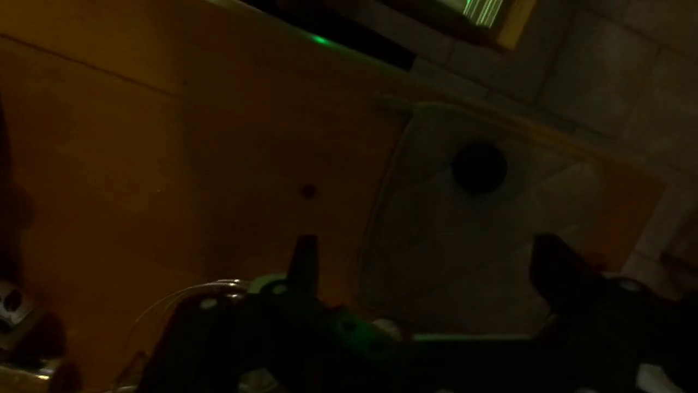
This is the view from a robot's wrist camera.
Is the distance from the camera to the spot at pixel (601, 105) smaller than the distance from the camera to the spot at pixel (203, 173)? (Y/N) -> N
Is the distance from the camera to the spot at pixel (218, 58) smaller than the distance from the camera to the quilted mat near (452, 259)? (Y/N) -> Y
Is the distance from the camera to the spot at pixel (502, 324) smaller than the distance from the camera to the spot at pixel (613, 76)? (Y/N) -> Y
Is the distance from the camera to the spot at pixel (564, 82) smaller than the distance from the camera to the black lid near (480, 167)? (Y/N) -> N
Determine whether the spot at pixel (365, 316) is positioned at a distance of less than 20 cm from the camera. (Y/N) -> N
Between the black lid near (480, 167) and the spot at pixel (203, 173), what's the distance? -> 25.3 cm
